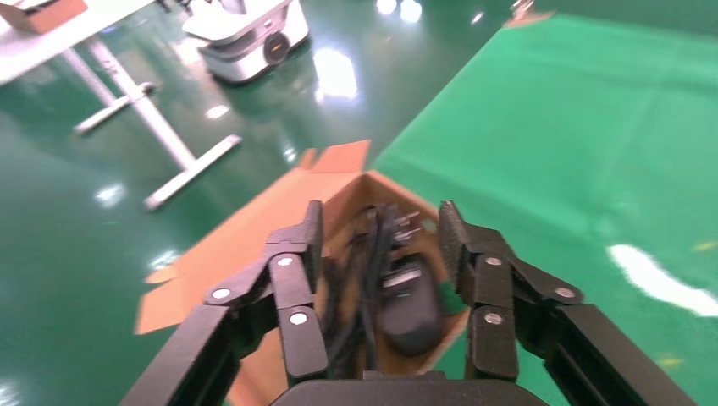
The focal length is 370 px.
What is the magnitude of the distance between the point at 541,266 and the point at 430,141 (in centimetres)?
20.2

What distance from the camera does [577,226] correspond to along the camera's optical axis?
0.375 meters

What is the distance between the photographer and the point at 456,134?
473mm

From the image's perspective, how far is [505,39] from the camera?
56.6 centimetres

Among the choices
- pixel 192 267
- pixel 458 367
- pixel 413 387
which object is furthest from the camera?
pixel 192 267

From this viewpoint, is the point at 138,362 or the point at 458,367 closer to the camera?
the point at 458,367

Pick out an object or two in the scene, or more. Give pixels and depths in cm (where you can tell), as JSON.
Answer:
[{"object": "mouse", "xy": [411, 309]}, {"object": "power cord", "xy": [356, 280]}, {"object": "box", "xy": [254, 227], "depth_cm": 40.3}]

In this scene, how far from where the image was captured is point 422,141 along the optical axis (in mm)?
476

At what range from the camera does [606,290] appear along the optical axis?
0.336 metres

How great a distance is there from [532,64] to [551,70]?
29 millimetres

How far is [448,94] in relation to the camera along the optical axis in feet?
1.700

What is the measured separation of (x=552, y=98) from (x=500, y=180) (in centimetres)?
15.5

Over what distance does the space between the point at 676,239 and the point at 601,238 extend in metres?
0.065

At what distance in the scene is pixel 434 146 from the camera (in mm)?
469

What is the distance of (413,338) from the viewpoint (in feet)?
0.961

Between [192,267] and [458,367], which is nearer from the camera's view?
[458,367]

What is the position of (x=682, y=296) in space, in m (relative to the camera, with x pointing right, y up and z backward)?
(0.286, -0.079, -0.323)

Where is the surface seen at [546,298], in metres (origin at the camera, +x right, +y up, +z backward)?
(0.053, -0.026, -0.104)
